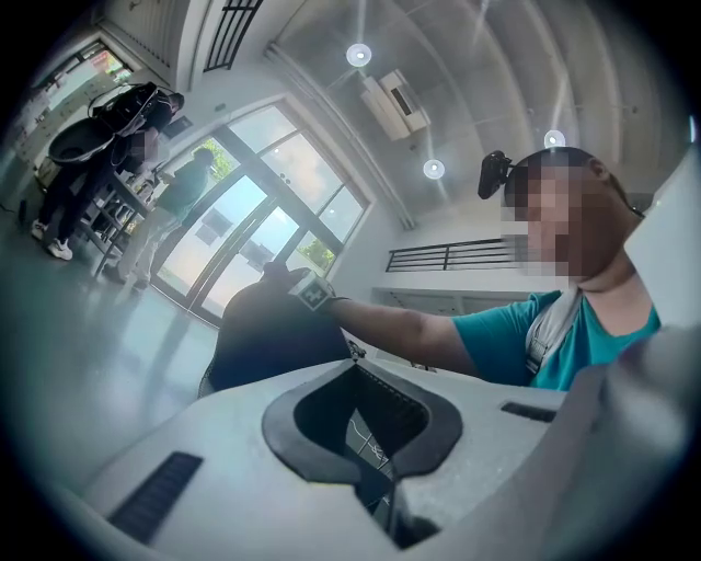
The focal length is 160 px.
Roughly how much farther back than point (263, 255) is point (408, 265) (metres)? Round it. 1.4m
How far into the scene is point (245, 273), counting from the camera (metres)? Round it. 2.5m
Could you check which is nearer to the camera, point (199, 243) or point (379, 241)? point (199, 243)
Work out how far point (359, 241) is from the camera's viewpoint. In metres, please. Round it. 4.0m
